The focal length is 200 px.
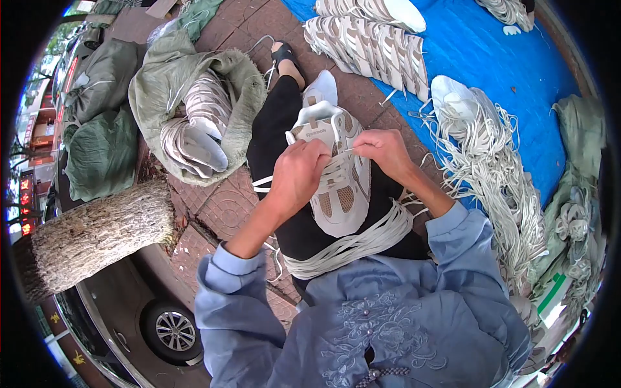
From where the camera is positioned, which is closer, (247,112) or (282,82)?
(282,82)

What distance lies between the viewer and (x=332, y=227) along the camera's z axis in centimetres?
33.0

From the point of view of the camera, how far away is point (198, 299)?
9.57 inches

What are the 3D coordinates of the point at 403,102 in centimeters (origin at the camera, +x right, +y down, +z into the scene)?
(32.4, -31.7, 59.1)

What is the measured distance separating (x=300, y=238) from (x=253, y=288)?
0.461 ft

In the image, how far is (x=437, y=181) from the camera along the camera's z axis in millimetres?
628

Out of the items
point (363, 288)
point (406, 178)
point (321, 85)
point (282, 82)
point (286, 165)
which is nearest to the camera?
point (286, 165)

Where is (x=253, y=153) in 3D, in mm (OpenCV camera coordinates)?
(-109, -75, 362)

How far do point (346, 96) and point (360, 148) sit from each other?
435 mm

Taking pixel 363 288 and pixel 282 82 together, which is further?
pixel 282 82

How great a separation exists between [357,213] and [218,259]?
0.762 ft

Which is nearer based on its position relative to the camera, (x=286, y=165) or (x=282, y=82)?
(x=286, y=165)

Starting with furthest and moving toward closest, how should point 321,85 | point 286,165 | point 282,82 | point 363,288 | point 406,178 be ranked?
point 321,85, point 282,82, point 363,288, point 406,178, point 286,165

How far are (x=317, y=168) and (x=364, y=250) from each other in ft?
0.64

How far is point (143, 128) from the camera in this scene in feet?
1.85

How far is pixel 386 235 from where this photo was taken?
34.5 cm

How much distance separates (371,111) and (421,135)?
203mm

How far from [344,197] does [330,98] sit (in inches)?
18.05

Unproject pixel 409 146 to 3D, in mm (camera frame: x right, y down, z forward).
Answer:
(348, -165, 628)

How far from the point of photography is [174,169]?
2.052 ft

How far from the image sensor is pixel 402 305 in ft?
0.68

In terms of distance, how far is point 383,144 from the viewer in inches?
10.36

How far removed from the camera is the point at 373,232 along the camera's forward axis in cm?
35.0
